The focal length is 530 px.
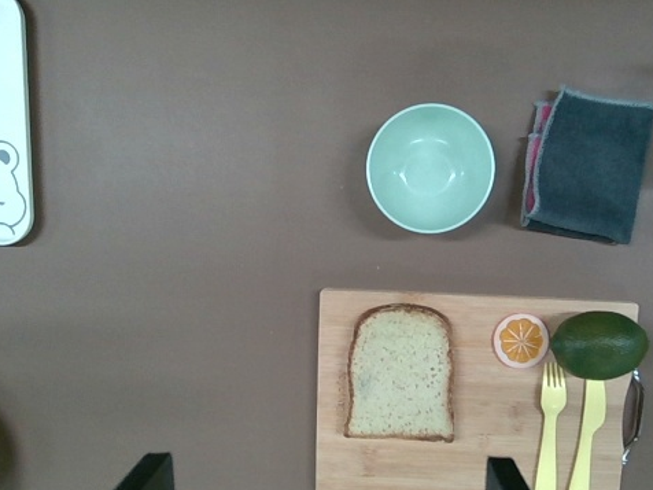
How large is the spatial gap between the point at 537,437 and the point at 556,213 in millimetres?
238

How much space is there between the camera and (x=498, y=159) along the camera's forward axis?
53.9 centimetres

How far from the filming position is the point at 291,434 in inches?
23.00

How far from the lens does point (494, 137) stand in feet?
1.766

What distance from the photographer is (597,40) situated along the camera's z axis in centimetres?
52.0

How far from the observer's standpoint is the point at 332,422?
56.5 centimetres

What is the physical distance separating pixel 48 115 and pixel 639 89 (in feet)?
2.026

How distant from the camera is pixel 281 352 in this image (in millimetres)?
580

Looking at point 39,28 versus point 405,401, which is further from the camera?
point 39,28

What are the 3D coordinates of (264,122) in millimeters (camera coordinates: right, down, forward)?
(-64, -127, 569)

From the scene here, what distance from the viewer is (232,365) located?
1.931 ft

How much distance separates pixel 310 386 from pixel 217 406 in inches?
4.27

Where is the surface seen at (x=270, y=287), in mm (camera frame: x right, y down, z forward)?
(-59, 47, 578)

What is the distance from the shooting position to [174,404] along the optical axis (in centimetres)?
60.0

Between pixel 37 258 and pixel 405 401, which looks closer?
pixel 405 401

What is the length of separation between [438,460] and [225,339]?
266 mm

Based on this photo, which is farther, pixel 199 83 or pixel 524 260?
pixel 199 83

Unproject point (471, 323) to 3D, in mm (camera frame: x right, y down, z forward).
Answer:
(151, 82, 539)

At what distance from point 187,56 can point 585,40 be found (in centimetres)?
40.7

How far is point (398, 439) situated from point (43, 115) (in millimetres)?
517

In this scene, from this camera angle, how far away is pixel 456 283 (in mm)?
552
